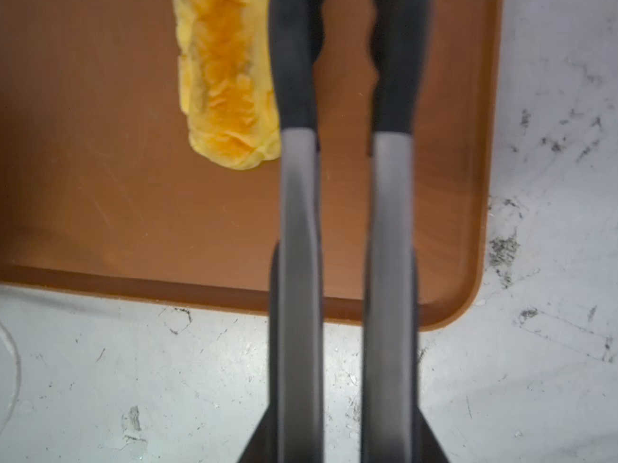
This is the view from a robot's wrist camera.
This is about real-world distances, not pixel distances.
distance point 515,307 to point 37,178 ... 33 centimeters.
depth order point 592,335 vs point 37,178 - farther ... Point 37,178.
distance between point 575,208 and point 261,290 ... 19 centimeters.
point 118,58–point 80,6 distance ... 4 centimeters.
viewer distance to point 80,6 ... 22 centimeters.
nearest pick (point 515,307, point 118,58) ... Point 515,307.
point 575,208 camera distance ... 16 centimeters.
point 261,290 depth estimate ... 21 centimeters.
